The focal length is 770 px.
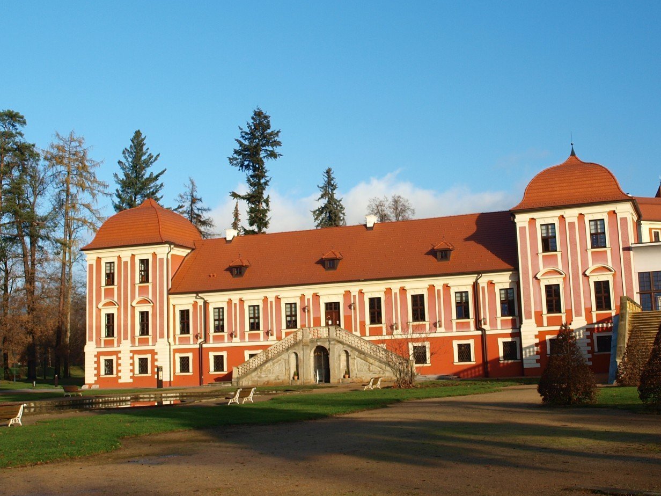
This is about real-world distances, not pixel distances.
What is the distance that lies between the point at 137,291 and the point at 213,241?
6911 mm

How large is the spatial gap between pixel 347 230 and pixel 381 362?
1378cm

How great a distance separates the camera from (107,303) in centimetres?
5648

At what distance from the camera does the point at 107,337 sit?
56117 millimetres

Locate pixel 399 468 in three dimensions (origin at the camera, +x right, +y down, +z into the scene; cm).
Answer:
(118, 369, 1299)

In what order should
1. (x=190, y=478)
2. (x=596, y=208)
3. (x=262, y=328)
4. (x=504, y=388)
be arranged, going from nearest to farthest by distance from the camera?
(x=190, y=478)
(x=504, y=388)
(x=596, y=208)
(x=262, y=328)

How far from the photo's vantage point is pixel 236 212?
7728 centimetres

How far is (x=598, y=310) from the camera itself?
4424 cm

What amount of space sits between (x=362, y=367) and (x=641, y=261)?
1767 cm

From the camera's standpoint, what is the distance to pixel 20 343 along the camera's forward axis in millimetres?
54334

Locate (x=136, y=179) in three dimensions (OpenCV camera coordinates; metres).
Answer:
(-18.93, -6.77, 75.82)

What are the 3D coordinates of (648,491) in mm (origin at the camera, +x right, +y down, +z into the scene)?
(3984, 3048, 9501)

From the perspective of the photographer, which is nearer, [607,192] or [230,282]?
[607,192]

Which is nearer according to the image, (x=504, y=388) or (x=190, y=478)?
(x=190, y=478)

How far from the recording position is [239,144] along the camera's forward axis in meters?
72.3

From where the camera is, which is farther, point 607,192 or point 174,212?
point 174,212

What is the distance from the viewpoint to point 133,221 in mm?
57123

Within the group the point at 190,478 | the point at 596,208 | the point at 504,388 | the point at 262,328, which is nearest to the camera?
the point at 190,478

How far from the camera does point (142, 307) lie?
55455mm

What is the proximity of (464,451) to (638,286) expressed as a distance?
110 ft

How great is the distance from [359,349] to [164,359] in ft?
51.8

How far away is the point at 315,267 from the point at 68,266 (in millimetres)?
20074

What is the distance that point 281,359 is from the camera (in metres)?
47.9
